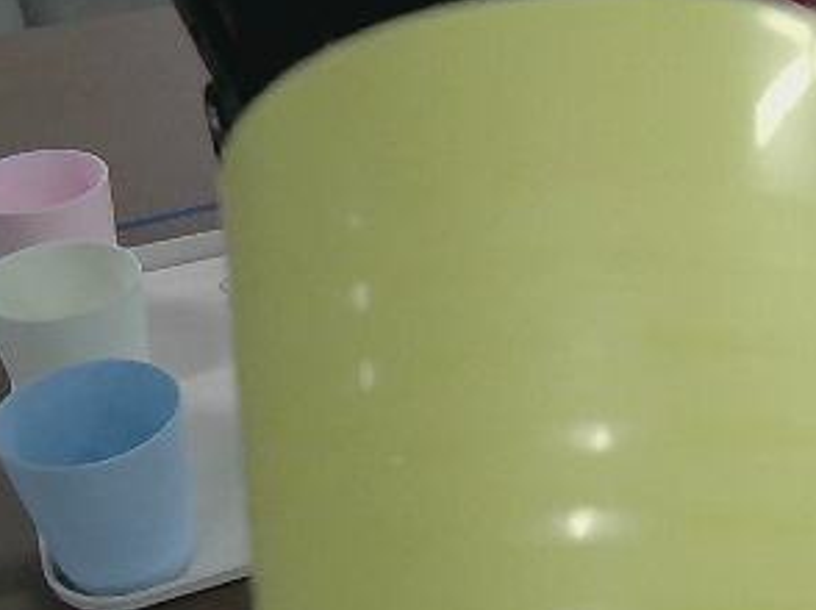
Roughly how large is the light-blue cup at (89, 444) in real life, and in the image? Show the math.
Physical size ~ 10.1 cm
Endpoints: (76, 364), (114, 591)
Size in pixels = sqrt((114 - 76)**2 + (591 - 364)**2) = 230 px
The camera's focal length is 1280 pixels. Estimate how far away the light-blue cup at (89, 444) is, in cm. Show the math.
Depth = focal length * physical size / size in pixels = 1280 * 10.1 / 230 = 56.2 cm
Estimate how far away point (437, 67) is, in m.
0.11
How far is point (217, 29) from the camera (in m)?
0.19
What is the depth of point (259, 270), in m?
0.13
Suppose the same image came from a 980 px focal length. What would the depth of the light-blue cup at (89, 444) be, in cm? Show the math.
Depth = focal length * physical size / size in pixels = 980 * 10.1 / 230 = 43.0 cm
